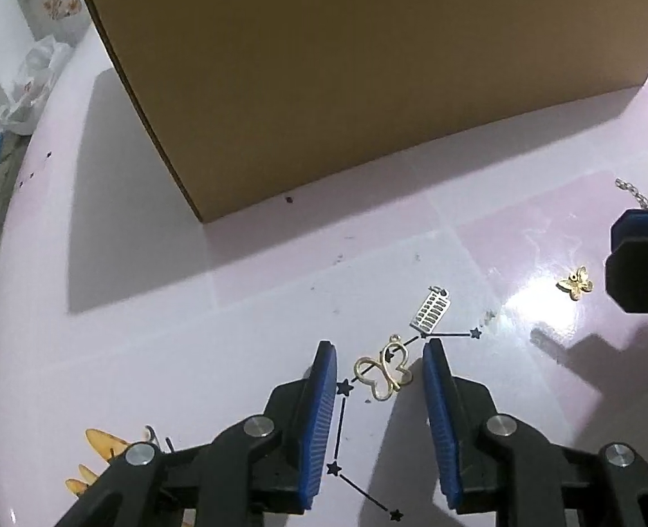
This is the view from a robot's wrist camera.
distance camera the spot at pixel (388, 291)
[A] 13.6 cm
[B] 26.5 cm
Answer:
[A]
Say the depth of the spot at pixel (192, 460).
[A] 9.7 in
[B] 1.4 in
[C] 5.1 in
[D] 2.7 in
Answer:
[D]
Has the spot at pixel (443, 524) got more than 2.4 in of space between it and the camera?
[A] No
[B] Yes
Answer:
[B]
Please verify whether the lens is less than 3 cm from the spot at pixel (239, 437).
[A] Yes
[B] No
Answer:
[B]
